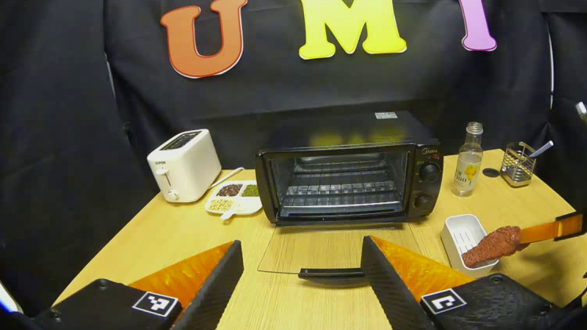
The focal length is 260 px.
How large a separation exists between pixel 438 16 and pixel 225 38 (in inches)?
26.06

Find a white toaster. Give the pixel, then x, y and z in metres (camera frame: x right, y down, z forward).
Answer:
(185,163), at (-0.250, 0.001, 0.542)

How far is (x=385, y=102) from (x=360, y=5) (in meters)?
0.343

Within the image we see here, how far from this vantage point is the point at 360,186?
0.508 metres

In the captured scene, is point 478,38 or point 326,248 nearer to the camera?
point 326,248

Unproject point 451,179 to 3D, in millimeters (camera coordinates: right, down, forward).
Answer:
(383, 50, 522)

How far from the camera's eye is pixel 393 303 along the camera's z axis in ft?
0.298

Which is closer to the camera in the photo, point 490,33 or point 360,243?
point 360,243

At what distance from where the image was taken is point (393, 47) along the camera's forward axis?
60.8cm

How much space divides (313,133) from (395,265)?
0.367m

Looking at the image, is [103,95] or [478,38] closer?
[478,38]

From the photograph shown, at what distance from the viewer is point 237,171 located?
0.728 metres

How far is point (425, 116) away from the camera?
26.51 inches

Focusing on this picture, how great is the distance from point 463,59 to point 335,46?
41.6cm

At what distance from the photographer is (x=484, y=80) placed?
0.593m

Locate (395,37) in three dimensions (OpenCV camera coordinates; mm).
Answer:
(297, -415, 594)

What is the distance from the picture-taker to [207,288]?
0.307ft

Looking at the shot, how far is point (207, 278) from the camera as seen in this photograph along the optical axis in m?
0.102

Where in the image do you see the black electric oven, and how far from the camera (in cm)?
[346,175], 55.4 cm
